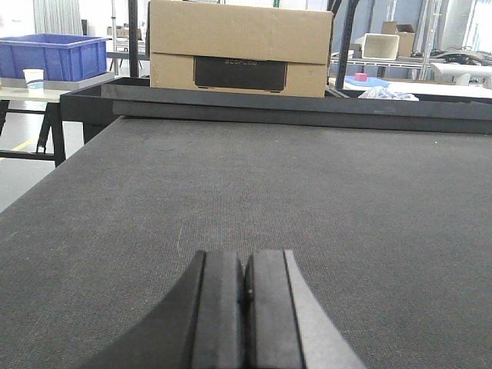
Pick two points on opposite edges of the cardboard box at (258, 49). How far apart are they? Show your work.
Physical size ≈ 45.0 cm
Opposite edges: (149, 42), (329, 55)
Apparent size = √((329 − 149)² + (55 − 42)²) = 180 px
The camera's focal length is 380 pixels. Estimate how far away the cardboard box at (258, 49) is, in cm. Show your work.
Depth = focal length × physical size / apparent size = 380 × 45.0 / 180 = 95.0 cm
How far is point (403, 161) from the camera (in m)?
0.750
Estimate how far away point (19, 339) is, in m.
0.282
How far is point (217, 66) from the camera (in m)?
0.952
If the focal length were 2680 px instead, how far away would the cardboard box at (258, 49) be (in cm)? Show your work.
Depth = focal length × physical size / apparent size = 2680 × 45.0 / 180 = 670.0 cm
